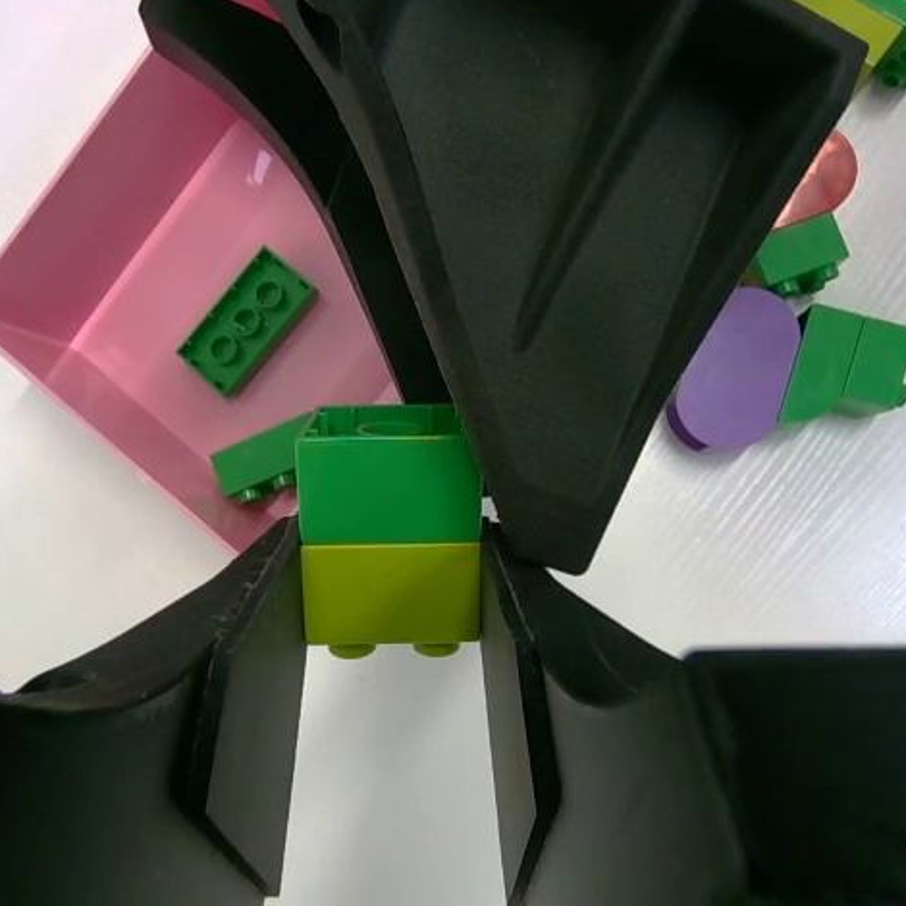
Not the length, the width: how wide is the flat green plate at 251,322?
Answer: 35 mm
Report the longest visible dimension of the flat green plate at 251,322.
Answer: 63 mm
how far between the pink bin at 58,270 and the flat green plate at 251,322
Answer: 85 mm
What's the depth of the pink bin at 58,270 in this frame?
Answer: 329 mm
